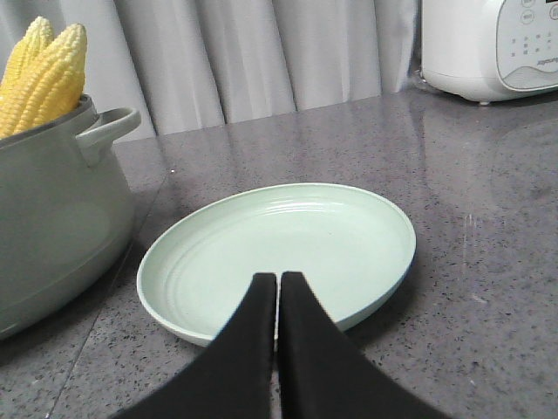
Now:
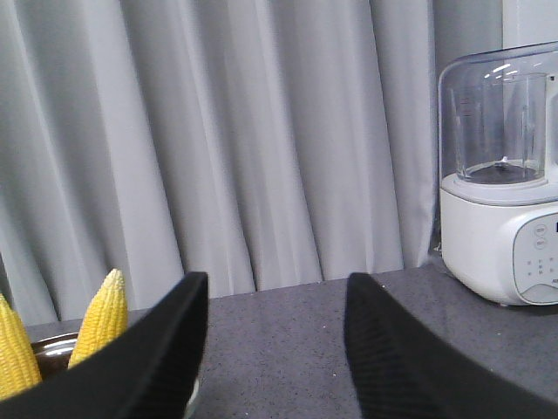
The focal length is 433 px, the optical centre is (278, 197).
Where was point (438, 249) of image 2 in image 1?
[418, 70]
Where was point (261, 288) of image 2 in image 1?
[232, 123]
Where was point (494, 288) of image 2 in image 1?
[475, 80]
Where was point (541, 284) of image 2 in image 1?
[526, 66]
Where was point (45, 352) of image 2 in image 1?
out of view
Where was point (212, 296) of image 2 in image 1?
[180, 132]
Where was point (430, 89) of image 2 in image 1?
out of view
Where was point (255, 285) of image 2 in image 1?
[225, 121]
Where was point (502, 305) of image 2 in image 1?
[483, 103]
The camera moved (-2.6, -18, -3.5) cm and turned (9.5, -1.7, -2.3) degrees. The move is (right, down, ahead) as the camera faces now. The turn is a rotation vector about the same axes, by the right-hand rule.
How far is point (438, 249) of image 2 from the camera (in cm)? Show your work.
In image 1: (418, 70)
Lens distortion: small
Corrected for the turn = (418, 70) rotated by (-9.5, 1.7, 2.3) degrees = (431, 150)
Shift in y = 150 − 249 = -99 px
Pixels from centre = 150 − 197 = -47 px
Depth = (focal length × move down − pixels from centre × move ahead) / shift = (433 × (-18) − (-47) × (-3.5)) / (-99) = (-7794 − 164.5) / (-99) = -7958.5 / (-99) = 80.4 cm
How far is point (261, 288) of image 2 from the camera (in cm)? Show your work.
In image 1: (232, 123)
Lens distortion: small
Corrected for the turn = (232, 123) rotated by (-9.5, 1.7, 2.3) degrees = (247, 194)
Shift in y = 194 − 288 = -94 px
Pixels from centre = 194 − 197 = -3 px
Depth = (focal length × move down − pixels from centre × move ahead) / shift = (433 × (-18) − (-3) × (-3.5)) / (-94) = (-7794 − 10.5) / (-94) = -7804.5 / (-94) = 83.0 cm
